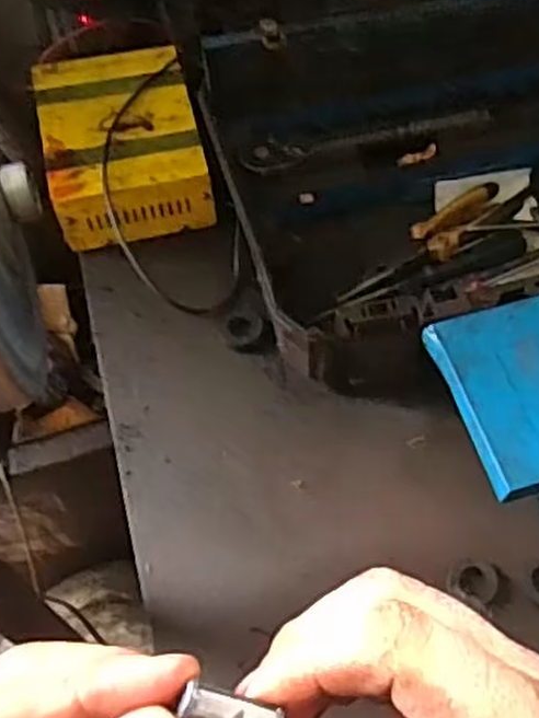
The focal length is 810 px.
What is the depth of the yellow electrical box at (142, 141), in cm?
76.8
